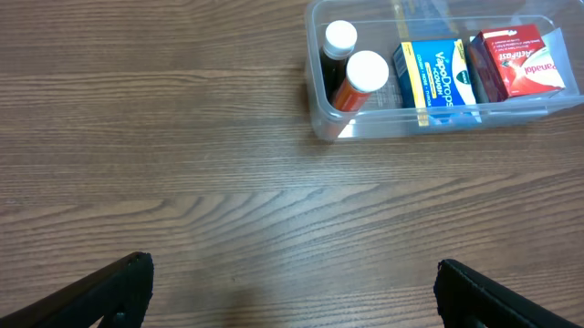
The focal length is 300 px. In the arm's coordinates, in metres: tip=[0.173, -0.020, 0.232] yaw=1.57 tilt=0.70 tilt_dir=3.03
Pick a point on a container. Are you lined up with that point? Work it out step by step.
Container: pixel (392, 22)
Going straight down, the gripper lands at: (270, 247)
Offset right in the image ≈ 0.129 m
Offset up in the image ≈ 0.248 m
Image right, in the arm's axes = (cos(yaw), sin(yaw)) = (cos(1.57), sin(1.57)) = (0.001, 1.000)
Image up, in the arm's axes = (-sin(yaw), cos(yaw)) = (-1.000, 0.001)
Move = offset right × image right + offset up × image up = 0.129 × (0.001, 1.000) + 0.248 × (-1.000, 0.001) = (-0.248, 0.129) m
Target = tip + move = (0.173, -0.020) + (-0.248, 0.129) = (-0.075, 0.109) m
Length of the move = √((-0.248)² + 0.129²) = 0.280 m
Lined up (within 0.02 m)? 0.280 ≥ 0.02, so no
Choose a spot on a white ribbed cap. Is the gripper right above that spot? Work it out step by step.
White ribbed cap: pixel (341, 32)
Going straight down, the gripper lands at: (270, 247)
Offset right in the image ≈ 0.056 m
Offset up in the image ≈ 0.192 m
Image right, in the arm's axes = (cos(yaw), sin(yaw)) = (cos(1.57), sin(1.57)) = (0.001, 1.000)
Image up, in the arm's axes = (-sin(yaw), cos(yaw)) = (-1.000, 0.001)
Move = offset right × image right + offset up × image up = 0.056 × (0.001, 1.000) + 0.192 × (-1.000, 0.001) = (-0.192, 0.056) m
Target = tip + move = (0.173, -0.020) + (-0.192, 0.056) = (-0.019, 0.036) m
Length of the move = √((-0.192)² + 0.056²) = 0.200 m
Lined up (within 0.02 m)? 0.200 ≥ 0.02, so no
